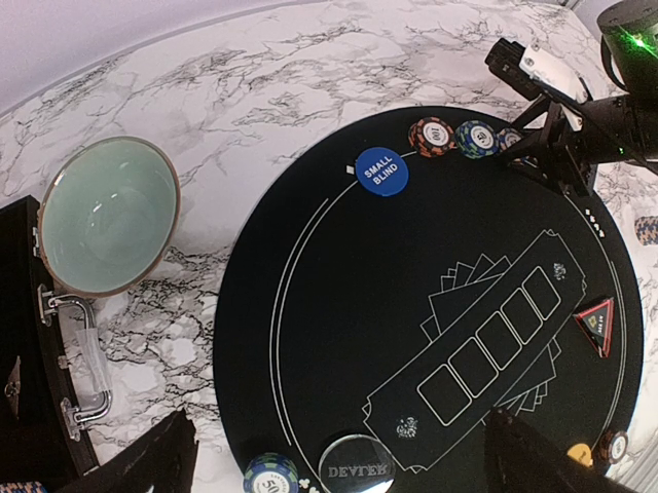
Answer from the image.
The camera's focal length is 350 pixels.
In the wrist camera frame, the gripper points at the teal bowl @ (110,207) by going up.
The lateral move that lines the hand up with the chip @ (430,134) is 88 millimeters to the right.
Looking down the gripper's axis, the fingertips are behind the chip @ (430,134) by 266 millimeters.
The gripper, to aim squarely at the chip @ (430,134), must move in the image up.
Seen from the wrist camera, the teal bowl is offset from the fingertips by 181 millimeters to the left.
To reach the red triangle marker, the hand has to go right.
